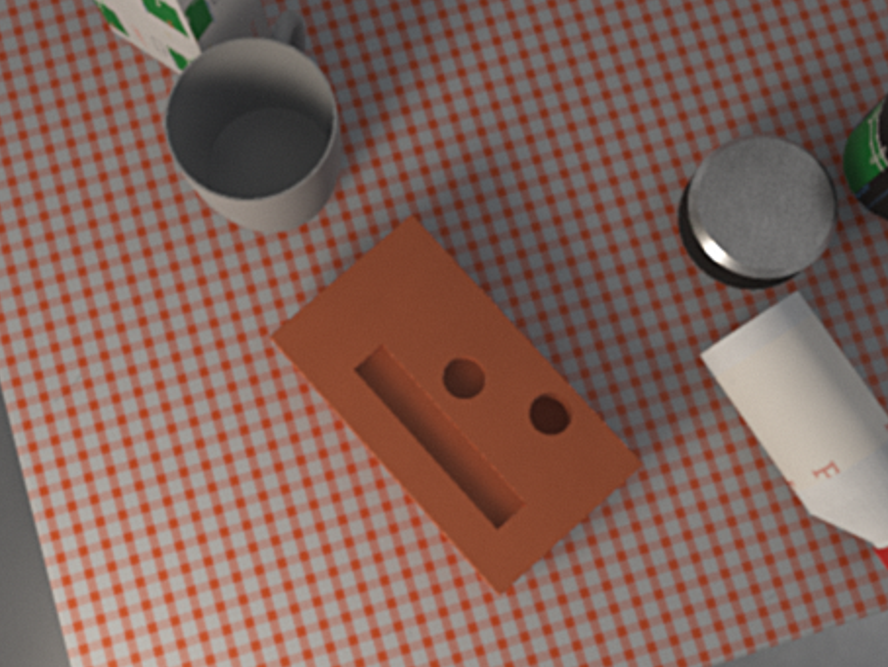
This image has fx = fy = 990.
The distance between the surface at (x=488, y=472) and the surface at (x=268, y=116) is 25 cm.
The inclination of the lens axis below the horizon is 78°.
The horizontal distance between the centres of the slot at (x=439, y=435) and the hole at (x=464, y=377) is 3 cm.
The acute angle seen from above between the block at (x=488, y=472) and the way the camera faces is 44°.
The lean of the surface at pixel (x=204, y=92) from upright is 3°.
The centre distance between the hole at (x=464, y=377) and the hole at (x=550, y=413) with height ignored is 5 cm.
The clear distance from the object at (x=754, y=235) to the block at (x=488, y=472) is 11 cm.
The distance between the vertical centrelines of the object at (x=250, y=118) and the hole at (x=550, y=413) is 22 cm.
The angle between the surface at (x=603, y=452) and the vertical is 90°.
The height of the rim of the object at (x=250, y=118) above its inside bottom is 7 cm.
